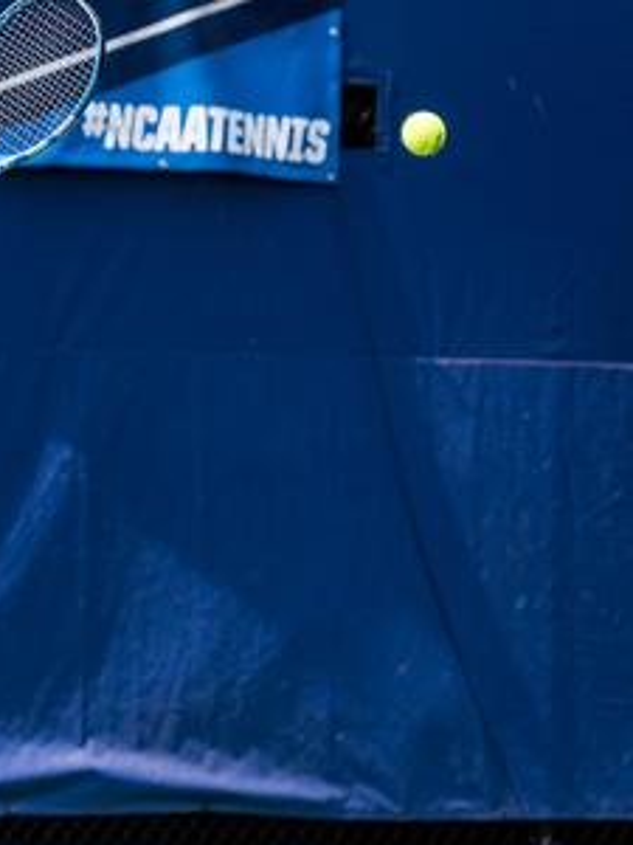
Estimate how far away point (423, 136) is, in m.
12.641
